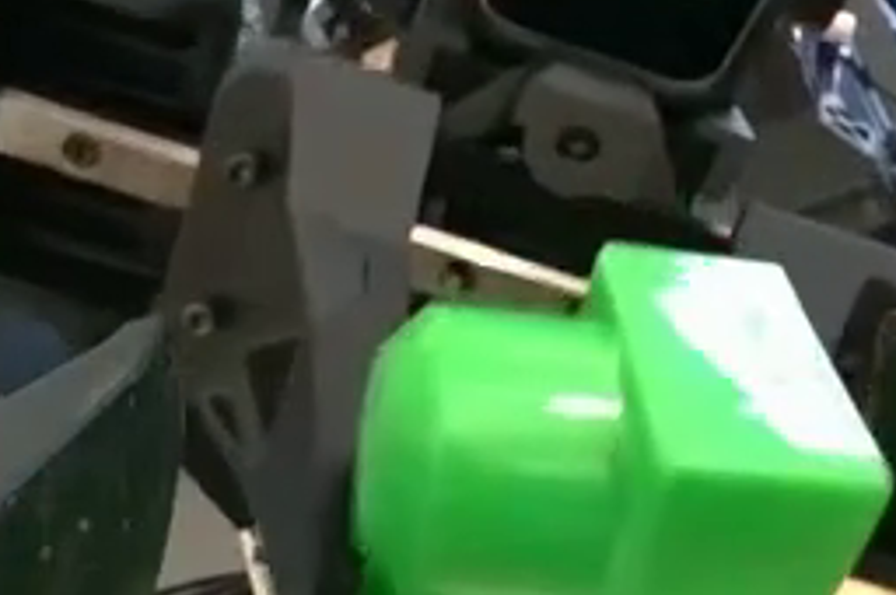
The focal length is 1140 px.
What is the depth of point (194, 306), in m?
0.16
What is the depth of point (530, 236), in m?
0.18
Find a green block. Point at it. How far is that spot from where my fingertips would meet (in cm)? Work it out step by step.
Where the fingertips would meet: pixel (556, 385), depth ≈ 10.9 cm
Green block: pixel (617, 491), depth ≈ 9.0 cm
Ahead = object depth - fingertip depth = 9.0 - 10.9 = -1.9 cm
Right of the fingertips ≈ 0.3 cm
Down from the fingertips ≈ 0.5 cm
Distance = sqrt(ahead^2 + right^2 + down^2) = sqrt((-1.9)^2 + 0.3^2 + 0.5^2) = 2.0 cm
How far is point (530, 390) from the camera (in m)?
0.09
